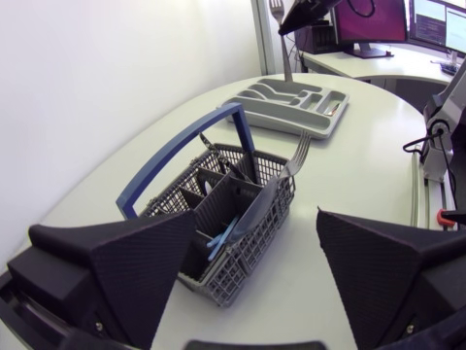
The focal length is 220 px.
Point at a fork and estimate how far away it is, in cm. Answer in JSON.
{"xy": [290, 169], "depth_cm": 27.9}
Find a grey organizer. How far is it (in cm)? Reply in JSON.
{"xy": [288, 107], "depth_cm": 62.6}
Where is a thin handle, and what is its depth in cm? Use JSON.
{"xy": [232, 110], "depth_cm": 29.2}
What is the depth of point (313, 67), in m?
1.380
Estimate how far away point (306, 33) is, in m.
1.249
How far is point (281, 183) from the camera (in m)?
0.329
